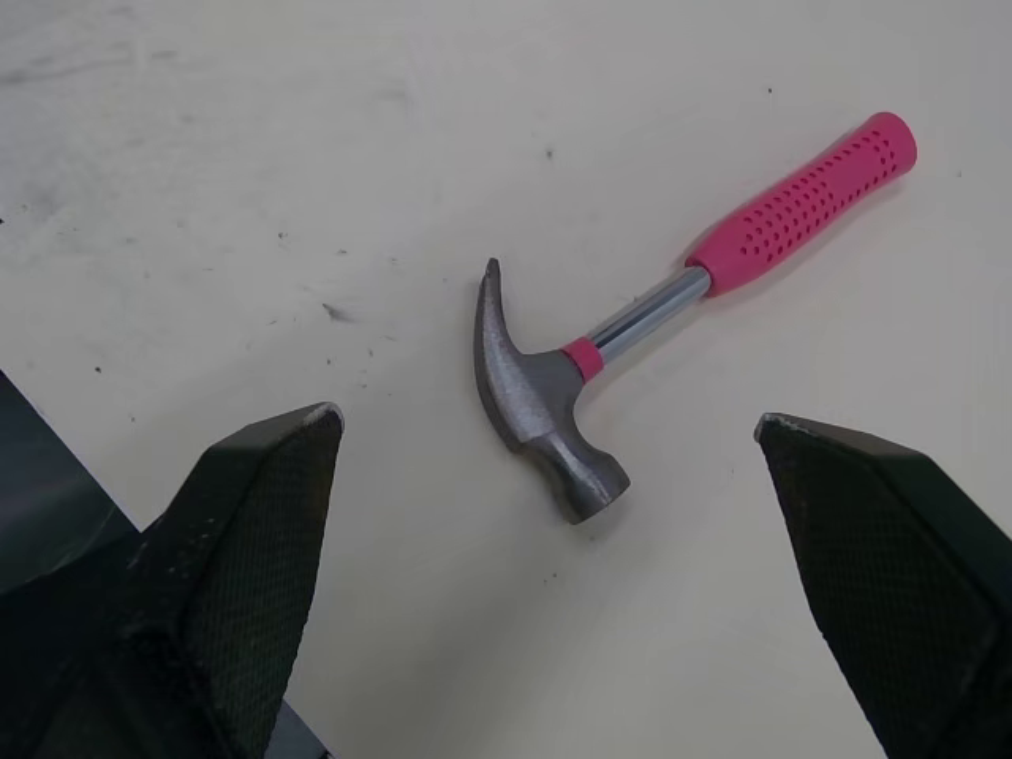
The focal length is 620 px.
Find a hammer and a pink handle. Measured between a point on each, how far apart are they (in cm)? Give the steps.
Hammer: pixel (528, 391), depth ≈ 16.5 cm
Pink handle: pixel (876, 154), depth ≈ 20.9 cm
Difference across the image ≈ 14.6 cm
Depth difference = 20.9 − 16.5 = 4.4 cm
Straight-line distance = √(difference across the image² + depth difference²) = √(14.6² + 4.4²) = 15.2 cm
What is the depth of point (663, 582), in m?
0.170
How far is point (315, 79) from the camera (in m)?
0.195
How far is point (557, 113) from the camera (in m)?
0.207
